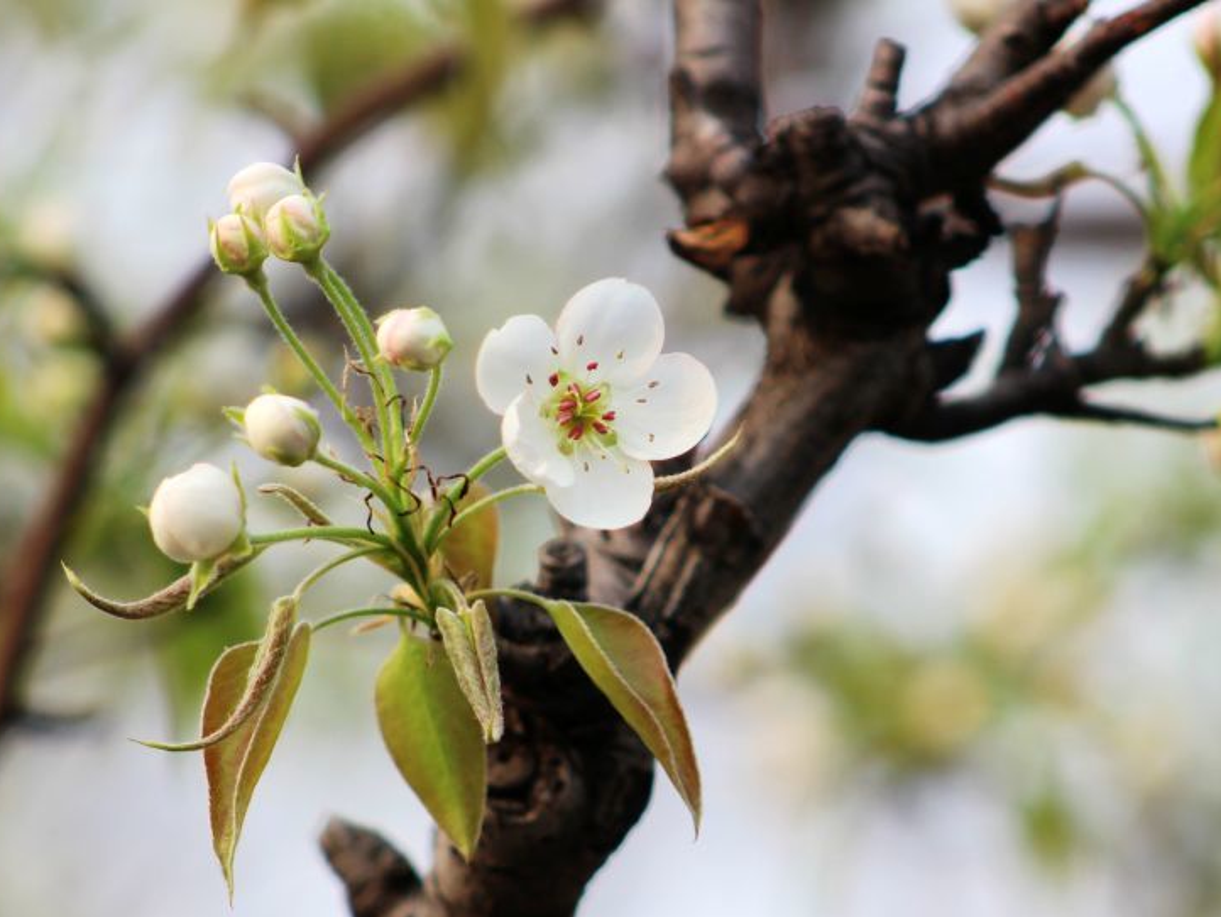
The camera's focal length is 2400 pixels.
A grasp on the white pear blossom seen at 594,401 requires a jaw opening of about 3 cm.
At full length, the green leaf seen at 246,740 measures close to 3 cm.
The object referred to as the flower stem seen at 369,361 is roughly 3 cm long.
